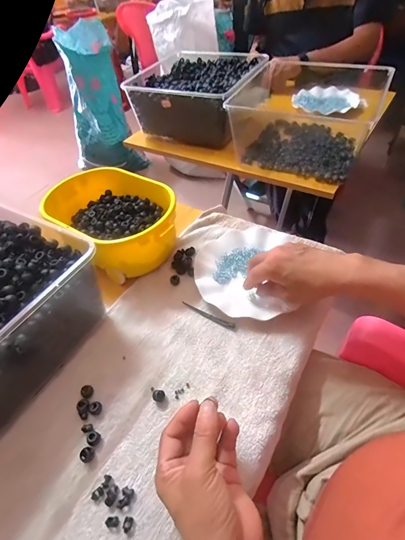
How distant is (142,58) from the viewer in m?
1.91

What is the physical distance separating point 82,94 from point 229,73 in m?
0.84

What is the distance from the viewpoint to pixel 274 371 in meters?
0.41

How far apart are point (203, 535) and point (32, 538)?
0.649 feet

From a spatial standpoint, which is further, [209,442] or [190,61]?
[190,61]

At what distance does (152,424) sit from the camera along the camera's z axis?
1.251 feet

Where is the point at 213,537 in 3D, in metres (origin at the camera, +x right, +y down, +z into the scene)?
(0.008, 0.203, 0.242)

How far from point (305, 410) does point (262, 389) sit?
0.13 metres

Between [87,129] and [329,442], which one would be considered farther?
[87,129]

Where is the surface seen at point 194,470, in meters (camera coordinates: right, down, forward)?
(-0.007, 0.169, 0.268)

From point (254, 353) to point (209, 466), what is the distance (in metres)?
0.18

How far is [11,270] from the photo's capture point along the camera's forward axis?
39.4 centimetres

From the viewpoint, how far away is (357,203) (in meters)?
1.34

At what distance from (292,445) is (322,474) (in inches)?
3.72

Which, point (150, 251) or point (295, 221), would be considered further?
point (295, 221)

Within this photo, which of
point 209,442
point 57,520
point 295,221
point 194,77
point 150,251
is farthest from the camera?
point 295,221

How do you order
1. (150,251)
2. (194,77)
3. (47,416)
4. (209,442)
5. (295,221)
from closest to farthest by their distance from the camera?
(209,442), (47,416), (150,251), (194,77), (295,221)

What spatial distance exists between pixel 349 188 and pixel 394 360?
3.464 ft

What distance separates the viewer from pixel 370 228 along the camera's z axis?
133.7 centimetres

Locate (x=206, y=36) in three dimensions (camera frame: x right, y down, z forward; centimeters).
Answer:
(1.7, -93.3, 127.3)

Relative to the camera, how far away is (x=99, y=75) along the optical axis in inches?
52.66

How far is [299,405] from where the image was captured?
1.563 feet

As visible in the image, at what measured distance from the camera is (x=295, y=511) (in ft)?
1.18
